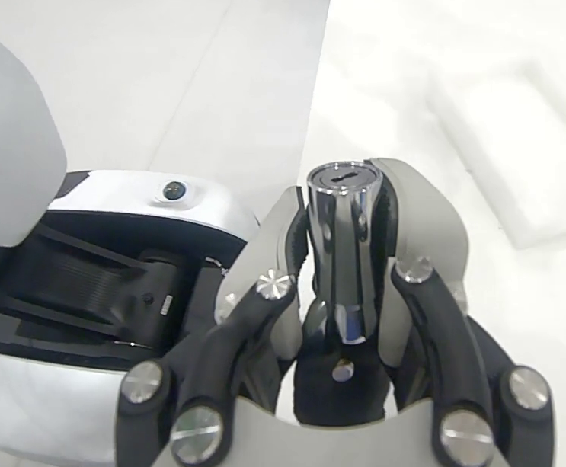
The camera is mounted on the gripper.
How far away from the viewer does the spot at pixel (254, 113) sit? 56.6 in
Is the spot at pixel (515, 355) nearer to the point the photo was taken from than the spot at pixel (136, 382)? (yes/no) No
distance from the spot at pixel (515, 355) to the spot at pixel (185, 307)? 27.3 in
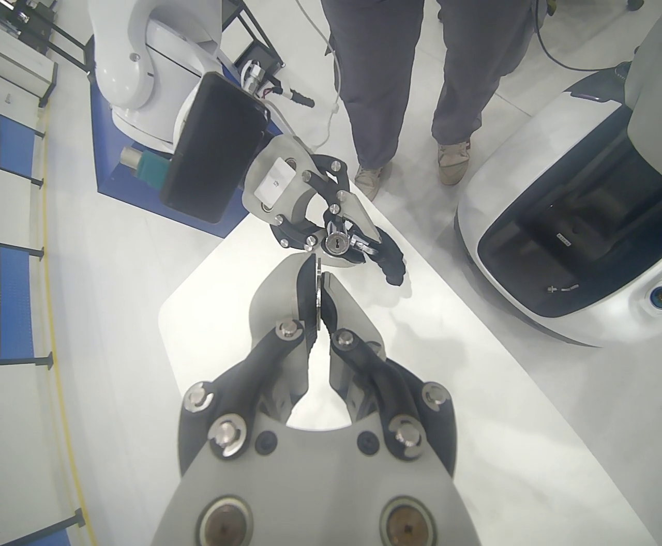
How far away from the viewer does the spot at pixel (138, 406) sit? 63.2 in
Is the spot at pixel (389, 32) nearer to the point the photo was taken from than the spot at pixel (547, 264)? (yes/no) Yes
distance from the spot at pixel (547, 264) to the spot at pixel (168, 19)? 35.3 in
